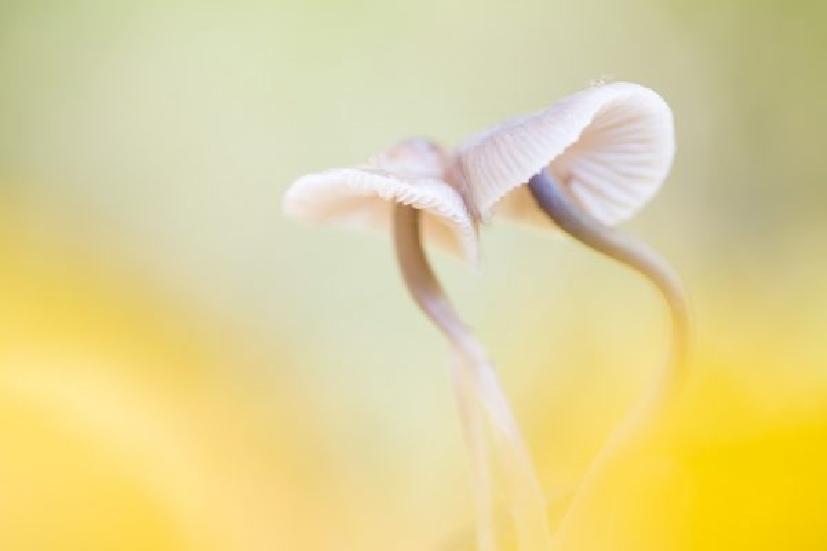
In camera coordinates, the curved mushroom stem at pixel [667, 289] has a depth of 4.3 in.
